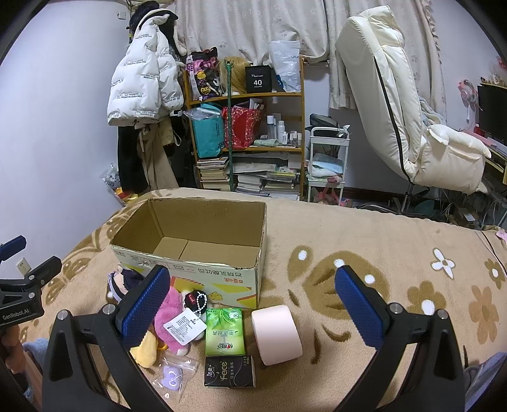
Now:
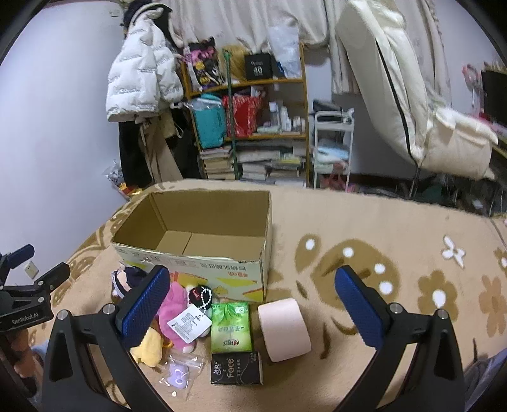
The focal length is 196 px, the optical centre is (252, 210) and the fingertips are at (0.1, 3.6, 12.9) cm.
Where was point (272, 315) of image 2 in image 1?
[265, 320]
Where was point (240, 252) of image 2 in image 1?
[235, 260]
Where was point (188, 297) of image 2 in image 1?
[183, 301]
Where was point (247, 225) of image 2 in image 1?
[242, 234]
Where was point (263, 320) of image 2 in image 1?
[256, 325]
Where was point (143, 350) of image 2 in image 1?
[138, 351]
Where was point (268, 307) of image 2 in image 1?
[262, 313]
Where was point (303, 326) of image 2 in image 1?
[295, 332]
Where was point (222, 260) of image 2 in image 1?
[219, 266]
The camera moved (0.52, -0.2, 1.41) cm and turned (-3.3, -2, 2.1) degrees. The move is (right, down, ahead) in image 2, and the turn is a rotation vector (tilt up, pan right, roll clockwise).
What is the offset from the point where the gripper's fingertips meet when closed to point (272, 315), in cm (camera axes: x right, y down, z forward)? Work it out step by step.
Match in image 1: (265, 320)
Lens distortion: too large to triangulate
Estimated depth ≈ 21.5 cm
Right of the camera ≈ 2.4 cm
Down from the camera ≈ 12.9 cm
From the fingertips = (right, down, depth) − fingertips = (2.4, 12.9, 21.5) − (0.1, 3.6, 12.9) = (2.3, 9.3, 8.6) cm
Would closing now pinch that exact spot? no
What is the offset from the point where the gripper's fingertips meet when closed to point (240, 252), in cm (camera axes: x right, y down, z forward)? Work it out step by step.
Match in image 1: (235, 260)
Lens distortion: small
Without the rotation = (235, 260) rotated by (3.3, 2, -2.1) degrees = (244, 248)
Parallax in x = 244 − 240 = 4 px, too small to triangulate
Estimated depth ≈ 35.8 cm
Right of the camera = (x − centre x) × depth ÷ focal length = (240 − 252) × 35.8 ÷ 196 = -2.2 cm
Down from the camera = (y − centre y) × depth ÷ focal length = (252 − 210) × 35.8 ÷ 196 = 7.7 cm
From the fingertips = (right, down, depth) − fingertips = (-2.2, 7.7, 35.8) − (0.1, 3.6, 12.9) = (-2.3, 4.1, 22.9) cm
Would closing now pinch that exact spot? no
